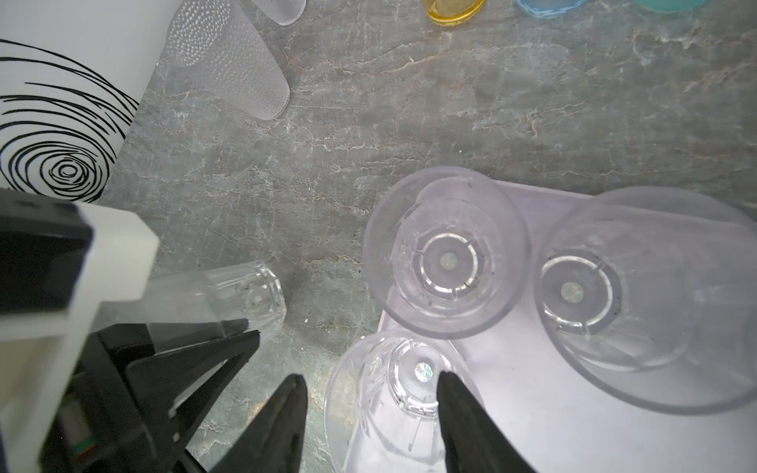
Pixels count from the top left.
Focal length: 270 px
> Say the move that gets the fingers lined up with the frosted colourless plastic tumbler near column 217, row 50.
Left 125 mm and up 116 mm
> Along the gripper's forward direction, how far do the fingertips have left to the frosted colourless plastic tumbler near column 217, row 50?
203 mm
